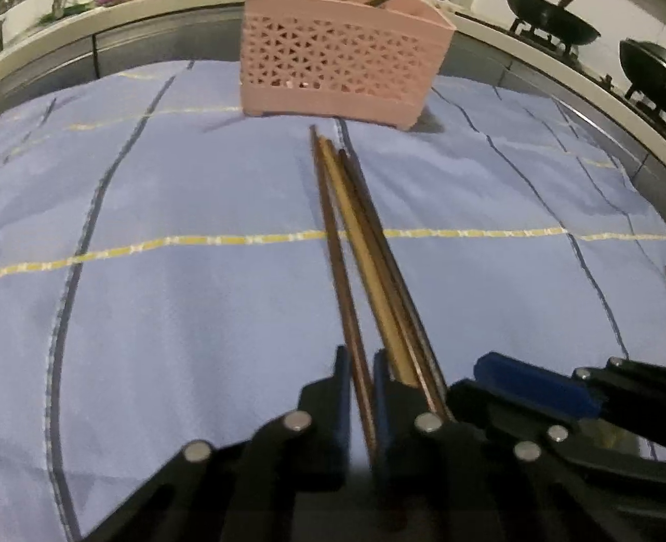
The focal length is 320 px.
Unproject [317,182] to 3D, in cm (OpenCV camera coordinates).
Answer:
(-1.0, -5.4, 19.1)

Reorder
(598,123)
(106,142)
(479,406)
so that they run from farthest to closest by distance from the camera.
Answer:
(598,123)
(106,142)
(479,406)

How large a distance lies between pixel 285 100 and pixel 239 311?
0.598 feet

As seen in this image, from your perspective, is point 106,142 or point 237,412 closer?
point 237,412

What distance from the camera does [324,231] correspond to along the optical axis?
167 mm

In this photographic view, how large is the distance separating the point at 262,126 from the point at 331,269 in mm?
143

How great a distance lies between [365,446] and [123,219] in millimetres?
163

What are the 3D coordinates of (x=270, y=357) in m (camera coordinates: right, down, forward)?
(-0.025, 0.034, 0.122)

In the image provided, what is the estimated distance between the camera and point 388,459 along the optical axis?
70 millimetres

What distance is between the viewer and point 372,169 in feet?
0.689

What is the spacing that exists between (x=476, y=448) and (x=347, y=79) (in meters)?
0.250

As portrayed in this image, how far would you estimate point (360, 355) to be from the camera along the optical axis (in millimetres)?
127

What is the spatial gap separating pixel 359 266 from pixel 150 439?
120 millimetres

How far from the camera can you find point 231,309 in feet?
0.429

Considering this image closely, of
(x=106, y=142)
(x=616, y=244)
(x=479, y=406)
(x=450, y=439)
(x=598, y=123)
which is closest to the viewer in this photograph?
(x=450, y=439)

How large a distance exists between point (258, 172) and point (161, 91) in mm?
186

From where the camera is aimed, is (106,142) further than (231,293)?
Yes

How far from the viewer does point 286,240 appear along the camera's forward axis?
159 mm

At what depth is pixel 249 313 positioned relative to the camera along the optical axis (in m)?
0.132

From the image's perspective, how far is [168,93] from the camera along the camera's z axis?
0.815ft

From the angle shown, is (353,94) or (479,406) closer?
(479,406)

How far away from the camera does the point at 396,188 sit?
20.2 centimetres

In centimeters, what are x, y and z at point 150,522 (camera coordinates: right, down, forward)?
(-4.1, 5.3, 4.5)
